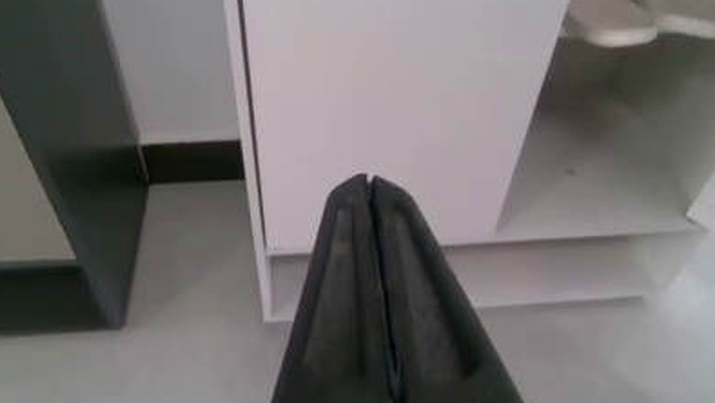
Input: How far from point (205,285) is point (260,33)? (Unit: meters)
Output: Roughly 0.35m
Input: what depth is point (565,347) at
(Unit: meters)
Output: Roughly 0.63m
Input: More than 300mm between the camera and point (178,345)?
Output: Yes
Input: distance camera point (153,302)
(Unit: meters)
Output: Roughly 0.63m
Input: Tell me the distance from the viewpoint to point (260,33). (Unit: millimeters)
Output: Roughly 392mm
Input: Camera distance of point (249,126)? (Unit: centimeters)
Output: Roughly 44cm
